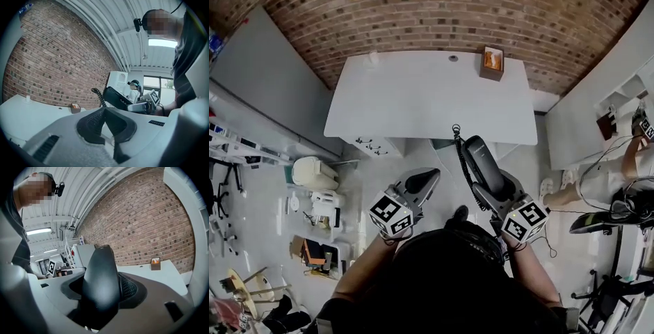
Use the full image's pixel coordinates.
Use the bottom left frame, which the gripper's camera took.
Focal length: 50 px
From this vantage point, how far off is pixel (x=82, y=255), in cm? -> approx. 110.9 centimetres
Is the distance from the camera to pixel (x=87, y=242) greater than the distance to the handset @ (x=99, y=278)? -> yep
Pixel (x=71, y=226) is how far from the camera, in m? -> approx. 1.806 metres
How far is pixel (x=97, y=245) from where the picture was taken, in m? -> approx. 1.436 metres
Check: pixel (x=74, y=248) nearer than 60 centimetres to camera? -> nope
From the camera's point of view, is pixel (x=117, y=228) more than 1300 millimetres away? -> nope
